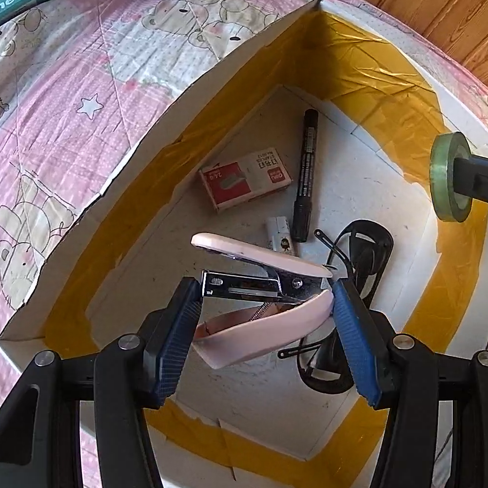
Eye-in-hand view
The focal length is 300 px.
Asked to hand over the left-hand one of the two as seen in the picture, which would you give, the pink stapler or the tape roll?
Answer: the pink stapler
To separate the tape roll from the pink stapler by inserting the gripper between them, on which side of the pink stapler does it enter in the image, left or right?
Answer: right
